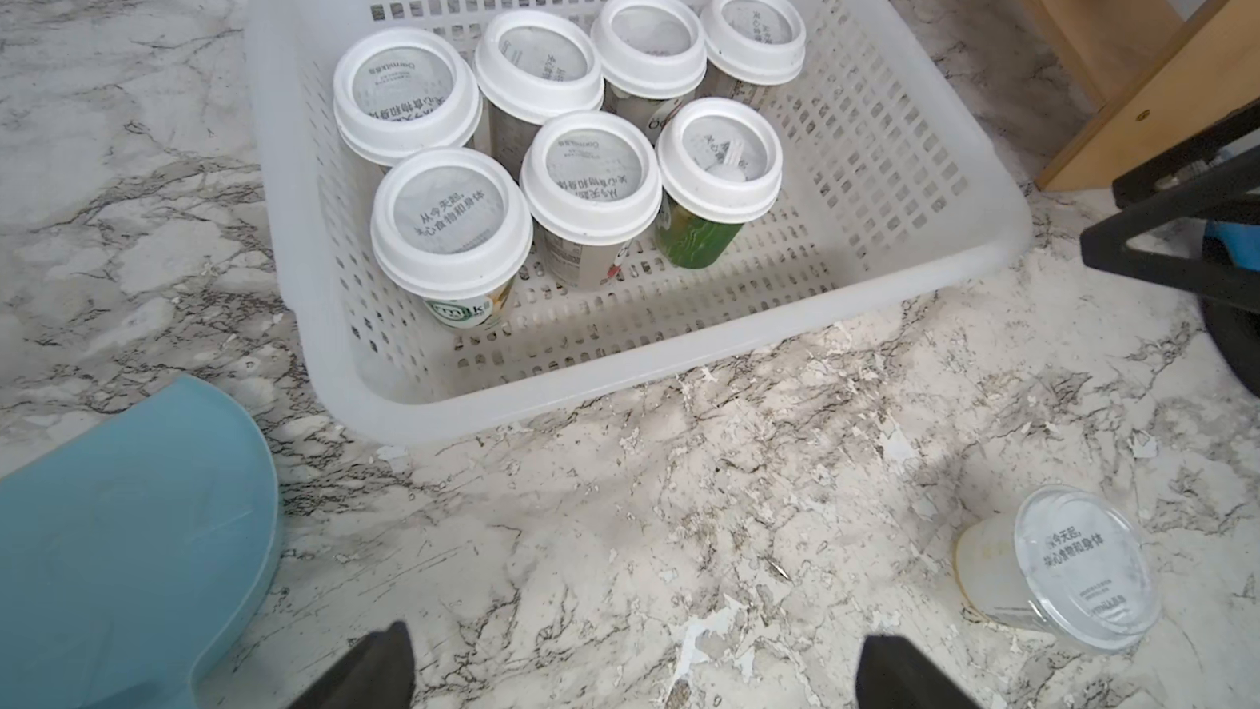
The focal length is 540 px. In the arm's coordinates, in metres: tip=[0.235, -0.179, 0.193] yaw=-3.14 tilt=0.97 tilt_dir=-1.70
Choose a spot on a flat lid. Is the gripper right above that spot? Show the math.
Flat lid: at (1055, 571)
Going straight down, the gripper lands at: (563, 660)
Gap right in the image ≈ 0.230 m
Gap up in the image ≈ 0.036 m
Image right, in the arm's axes = (cos(yaw), sin(yaw)) = (cos(-3.14), sin(-3.14)) = (-1.000, -0.002)
Image up, in the arm's axes = (-sin(yaw), cos(yaw)) = (0.002, -1.000)
Move = gap right × image right + gap up × image up = 0.230 × (-1.000, -0.002) + 0.036 × (0.002, -1.000) = (-0.230, -0.036) m
New position = tip + move = (0.235, -0.179) + (-0.230, -0.036) = (0.005, -0.215) m
Length of the move = √((-0.230)² + (-0.036)²) = 0.233 m
Lined up (within 0.02 m)? 0.233 ≥ 0.02, so no
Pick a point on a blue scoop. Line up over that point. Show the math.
Blue scoop: at (66, 530)
Going straight down, the gripper lands at: (563, 660)
Gap right in the image ≈ -0.224 m
Gap up in the image ≈ 0.049 m
Image right, in the arm's axes = (cos(yaw), sin(yaw)) = (cos(-3.14), sin(-3.14)) = (-1.000, -0.002)
Image up, in the arm's axes = (-sin(yaw), cos(yaw)) = (0.002, -1.000)
Move = gap right × image right + gap up × image up = -0.224 × (-1.000, -0.002) + 0.049 × (0.002, -1.000) = (0.224, -0.049) m
New position = tip + move = (0.235, -0.179) + (0.224, -0.049) = (0.459, -0.228) m
Length of the move = √(0.224² + (-0.049)²) = 0.229 m
Lined up to begin with (within 0.02 m)? 0.229 ≥ 0.02, so no
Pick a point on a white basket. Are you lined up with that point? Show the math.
White basket: at (930, 140)
Going straight down, the gripper lands at: (563, 660)
Gap right in the image ≈ 0.181 m
Gap up in the image ≈ 0.239 m
Image right, in the arm's axes = (cos(yaw), sin(yaw)) = (cos(-3.14), sin(-3.14)) = (-1.000, -0.002)
Image up, in the arm's axes = (-sin(yaw), cos(yaw)) = (0.002, -1.000)
Move = gap right × image right + gap up × image up = 0.181 × (-1.000, -0.002) + 0.239 × (0.002, -1.000) = (-0.181, -0.239) m
New position = tip + move = (0.235, -0.179) + (-0.181, -0.239) = (0.054, -0.418) m
Length of the move = √((-0.181)² + (-0.239)²) = 0.300 m
Lined up (within 0.02 m)? 0.300 ≥ 0.02, so no
